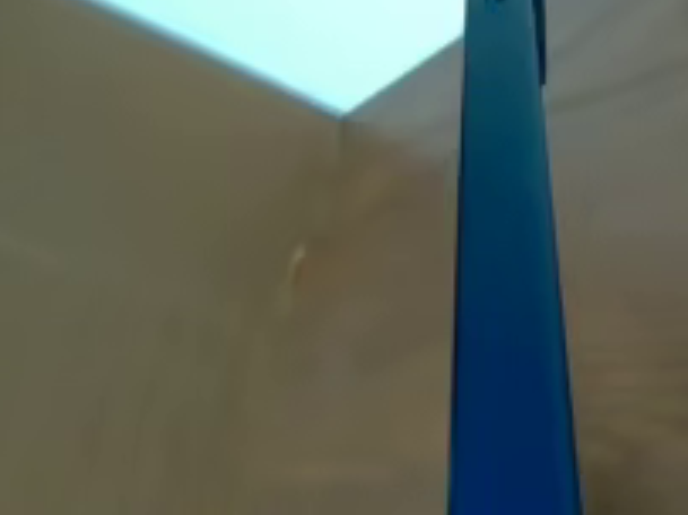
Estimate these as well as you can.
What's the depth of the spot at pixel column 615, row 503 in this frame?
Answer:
Maybe 487 mm.
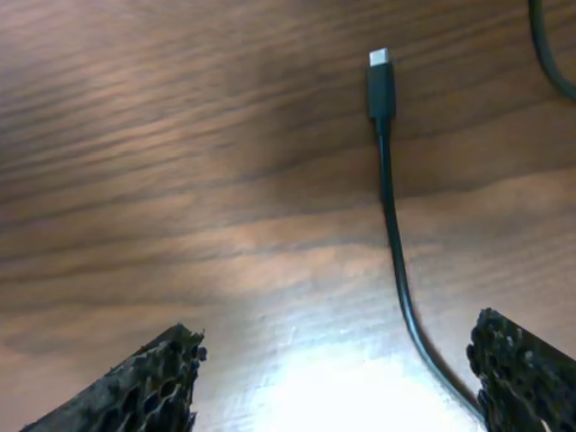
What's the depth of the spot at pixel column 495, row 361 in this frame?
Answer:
Maybe 74 mm.
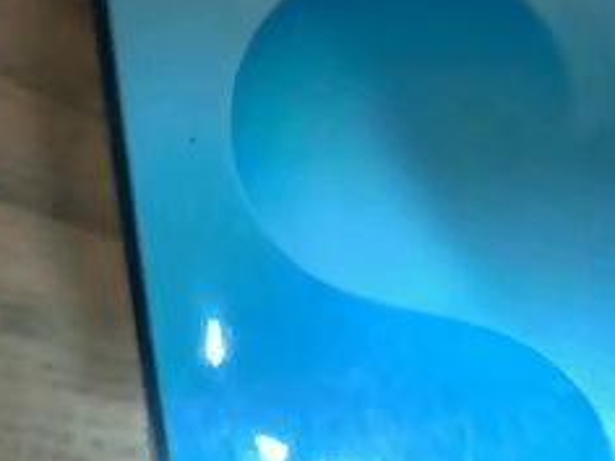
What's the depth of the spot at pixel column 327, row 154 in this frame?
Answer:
Maybe 110 mm.
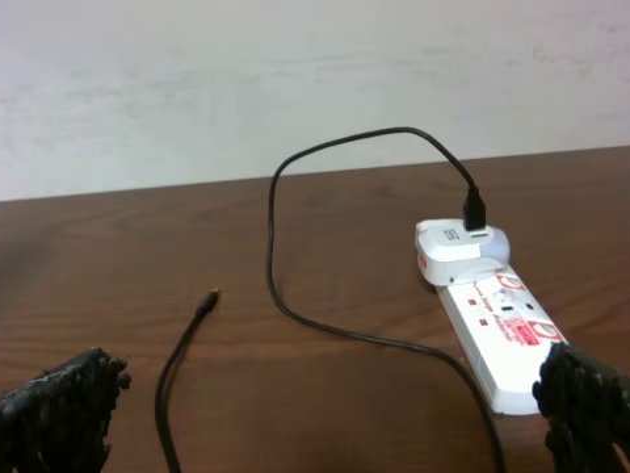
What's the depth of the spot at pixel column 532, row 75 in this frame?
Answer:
Maybe 554 mm.
